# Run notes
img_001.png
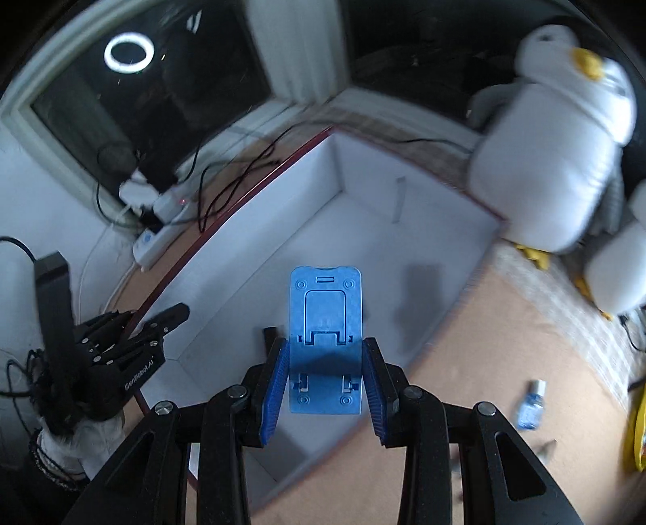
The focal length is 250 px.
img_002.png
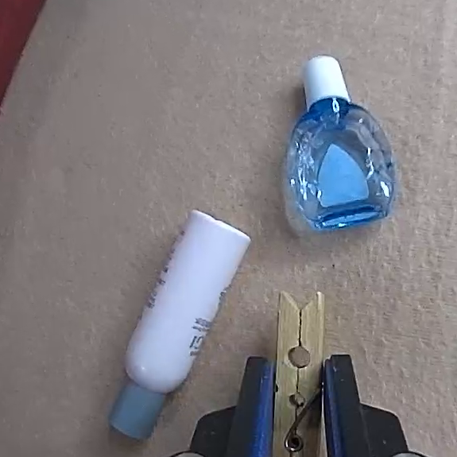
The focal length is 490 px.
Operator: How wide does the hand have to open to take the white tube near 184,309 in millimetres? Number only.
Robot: 20
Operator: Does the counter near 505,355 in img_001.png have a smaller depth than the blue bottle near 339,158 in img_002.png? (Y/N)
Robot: N
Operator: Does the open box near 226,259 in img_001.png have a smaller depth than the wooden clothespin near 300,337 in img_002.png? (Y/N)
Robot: N
